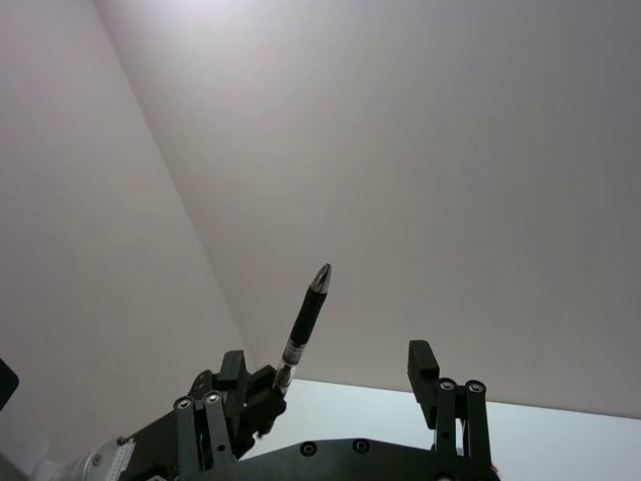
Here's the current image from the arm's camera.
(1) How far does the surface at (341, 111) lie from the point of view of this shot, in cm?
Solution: 59.4cm from the camera.
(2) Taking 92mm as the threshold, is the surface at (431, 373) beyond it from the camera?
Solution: yes
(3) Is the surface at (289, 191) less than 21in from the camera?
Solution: no
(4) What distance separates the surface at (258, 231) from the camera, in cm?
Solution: 85.1cm from the camera.
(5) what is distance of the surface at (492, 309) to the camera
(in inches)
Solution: It's about 21.9in away.
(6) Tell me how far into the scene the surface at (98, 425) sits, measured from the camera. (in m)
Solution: Estimated at 0.722m.
